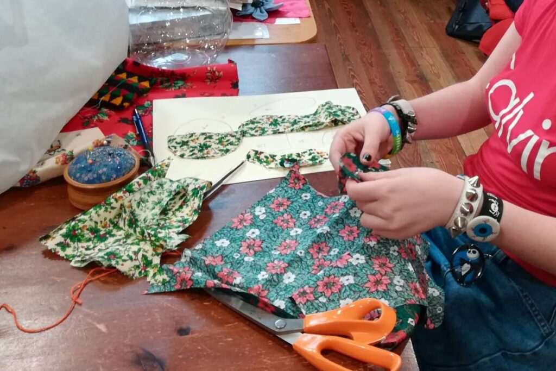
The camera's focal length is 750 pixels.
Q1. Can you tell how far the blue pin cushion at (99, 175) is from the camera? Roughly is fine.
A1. 0.98 m

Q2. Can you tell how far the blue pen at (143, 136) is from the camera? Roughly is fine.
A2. 1.11 m

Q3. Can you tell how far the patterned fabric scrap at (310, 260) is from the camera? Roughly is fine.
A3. 0.91 m

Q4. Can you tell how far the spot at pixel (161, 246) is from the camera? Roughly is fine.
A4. 0.93 m

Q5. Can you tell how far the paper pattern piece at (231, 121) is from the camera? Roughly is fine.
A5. 1.18 m

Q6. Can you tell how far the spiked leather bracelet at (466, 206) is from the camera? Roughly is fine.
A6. 0.90 m

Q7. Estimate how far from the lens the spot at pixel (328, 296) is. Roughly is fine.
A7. 0.86 m

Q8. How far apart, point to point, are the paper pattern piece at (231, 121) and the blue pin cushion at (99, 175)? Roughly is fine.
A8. 0.27 m

